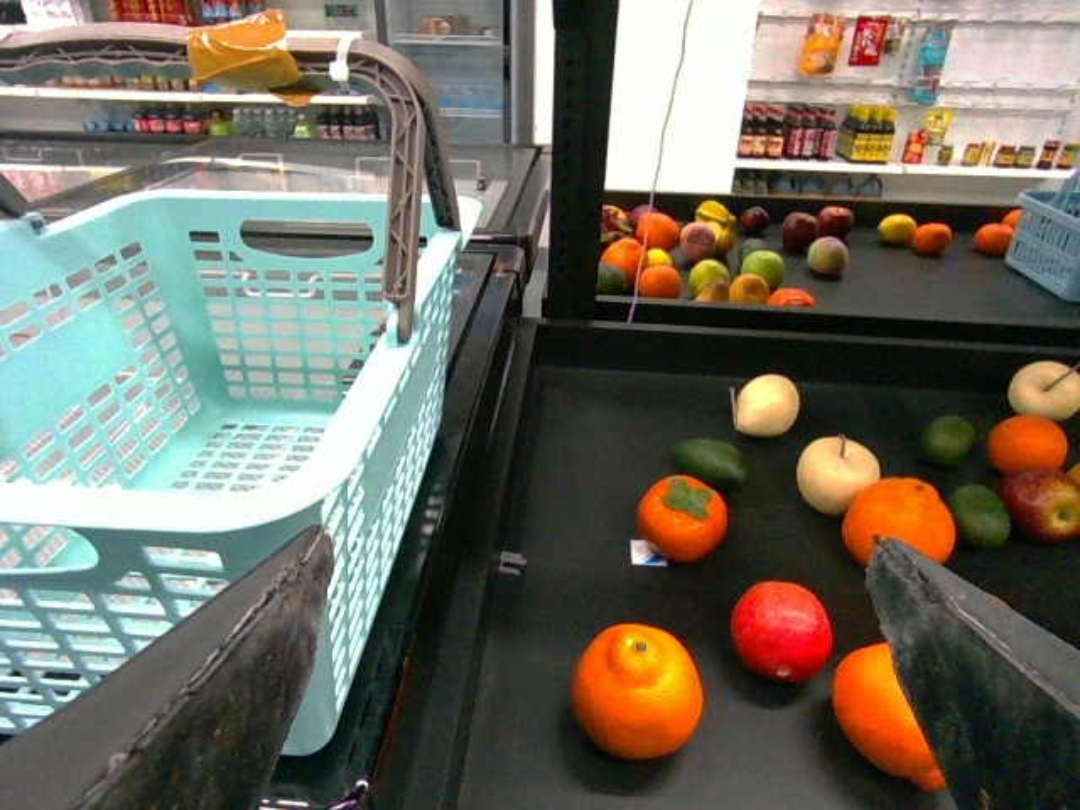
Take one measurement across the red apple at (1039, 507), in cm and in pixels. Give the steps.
Actual size ~ 7.6 cm
Edges: (1039, 468), (1039, 540)
Size in the image = 540 - 468 = 72 px
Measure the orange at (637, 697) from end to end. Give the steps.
Actual size ~ 8.9 cm
Edges: (637, 625), (637, 758)
Size in the image = 758 - 625 = 133 px
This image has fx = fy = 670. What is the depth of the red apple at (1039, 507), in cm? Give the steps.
Depth = focal length * actual size / size in the image = 670 * 7.6 / 72 = 70.7 cm
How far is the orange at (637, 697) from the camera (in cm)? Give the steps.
Depth = focal length * actual size / size in the image = 670 * 8.9 / 133 = 44.8 cm
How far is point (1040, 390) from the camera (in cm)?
88.7
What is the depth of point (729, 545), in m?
0.685
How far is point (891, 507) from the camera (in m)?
0.628
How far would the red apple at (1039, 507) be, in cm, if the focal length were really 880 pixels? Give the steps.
Depth = focal length * actual size / size in the image = 880 * 7.6 / 72 = 92.9 cm
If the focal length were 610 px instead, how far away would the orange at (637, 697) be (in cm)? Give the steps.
Depth = focal length * actual size / size in the image = 610 * 8.9 / 133 = 40.8 cm
